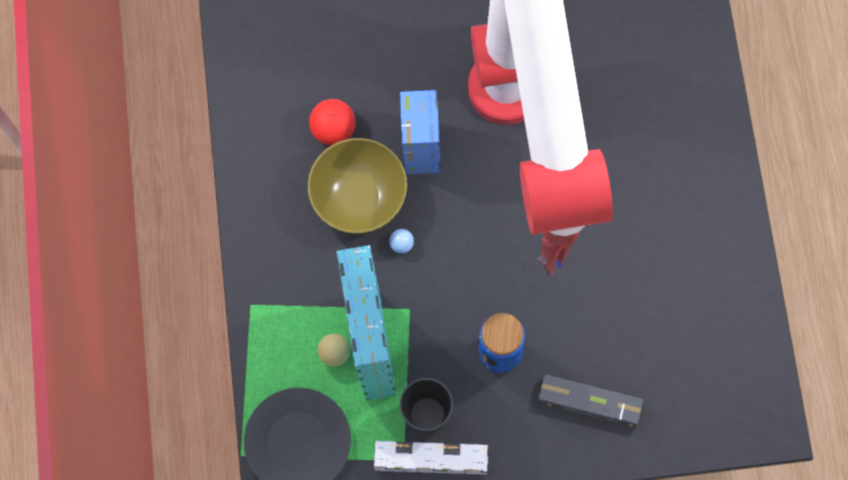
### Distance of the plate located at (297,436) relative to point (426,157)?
About 1.8 feet, straight-line.

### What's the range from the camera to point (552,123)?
The depth is 7.8 feet.

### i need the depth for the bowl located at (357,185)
It's roughly 9.9 feet from the lens.

